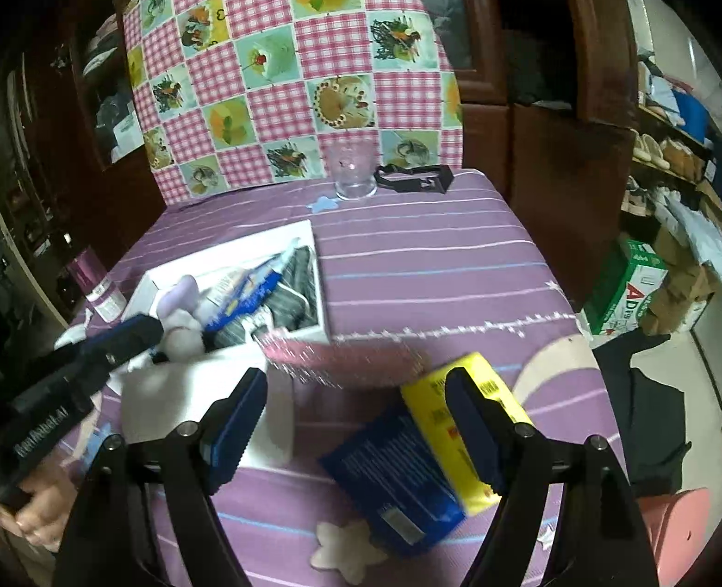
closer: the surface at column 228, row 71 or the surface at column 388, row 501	the surface at column 388, row 501
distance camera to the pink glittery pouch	15 cm
